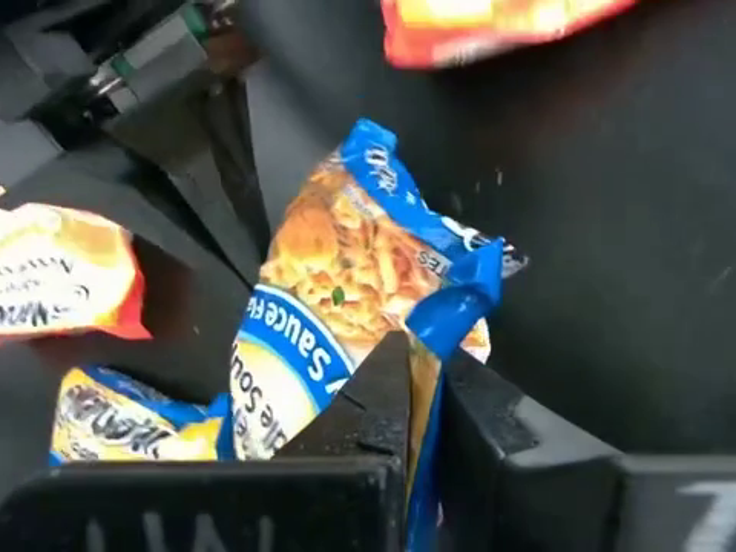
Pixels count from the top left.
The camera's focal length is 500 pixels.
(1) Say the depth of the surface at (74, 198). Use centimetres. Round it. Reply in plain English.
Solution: The distance from the camera to the surface at (74, 198) is 14 centimetres.
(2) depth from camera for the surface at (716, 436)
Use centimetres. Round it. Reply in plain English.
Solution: Looking through the camera, the surface at (716, 436) is about 13 centimetres away.
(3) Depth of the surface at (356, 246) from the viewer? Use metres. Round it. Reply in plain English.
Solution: The distance from the camera to the surface at (356, 246) is 0.12 metres.
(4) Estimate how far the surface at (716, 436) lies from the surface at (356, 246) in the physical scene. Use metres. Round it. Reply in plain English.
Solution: The estimated distance from the surface at (716, 436) to the surface at (356, 246) is 0.11 metres.
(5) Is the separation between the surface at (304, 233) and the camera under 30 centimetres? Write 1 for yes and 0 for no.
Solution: 1
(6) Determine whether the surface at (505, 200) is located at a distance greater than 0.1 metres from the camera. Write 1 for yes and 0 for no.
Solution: 1
